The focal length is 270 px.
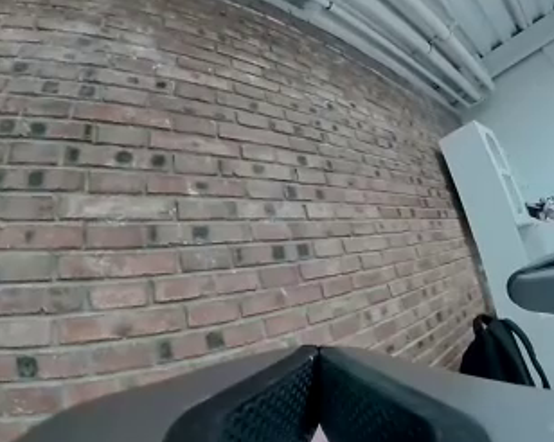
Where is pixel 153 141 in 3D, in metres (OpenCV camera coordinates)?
(-0.302, -0.190, 0.633)

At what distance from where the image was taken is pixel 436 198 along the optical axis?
1.318 metres

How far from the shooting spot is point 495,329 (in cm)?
73.8

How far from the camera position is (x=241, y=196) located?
2.336ft

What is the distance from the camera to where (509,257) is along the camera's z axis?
1.126 meters

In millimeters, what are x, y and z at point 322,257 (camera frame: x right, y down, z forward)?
(132, 109, 779)

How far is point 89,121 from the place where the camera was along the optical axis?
562mm

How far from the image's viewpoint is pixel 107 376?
1.432 feet

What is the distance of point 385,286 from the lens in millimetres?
878

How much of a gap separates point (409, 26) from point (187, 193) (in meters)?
1.645

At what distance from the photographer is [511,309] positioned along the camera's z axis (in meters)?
1.112

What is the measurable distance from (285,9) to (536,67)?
7.848 feet

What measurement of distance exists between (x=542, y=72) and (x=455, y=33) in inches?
37.05

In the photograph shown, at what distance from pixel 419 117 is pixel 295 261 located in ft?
4.979

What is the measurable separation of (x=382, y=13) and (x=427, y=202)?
106.9 cm

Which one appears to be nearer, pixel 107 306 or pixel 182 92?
pixel 107 306

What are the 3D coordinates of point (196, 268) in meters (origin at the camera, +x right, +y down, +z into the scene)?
(-0.176, 0.104, 0.593)

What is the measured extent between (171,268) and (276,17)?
3.976 ft

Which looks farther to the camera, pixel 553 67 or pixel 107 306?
pixel 553 67

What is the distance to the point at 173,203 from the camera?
2.013 feet

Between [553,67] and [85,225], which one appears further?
[553,67]

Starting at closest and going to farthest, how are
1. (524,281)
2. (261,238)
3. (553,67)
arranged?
(524,281)
(261,238)
(553,67)

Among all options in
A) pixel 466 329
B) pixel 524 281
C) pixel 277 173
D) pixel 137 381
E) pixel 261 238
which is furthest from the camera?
pixel 466 329
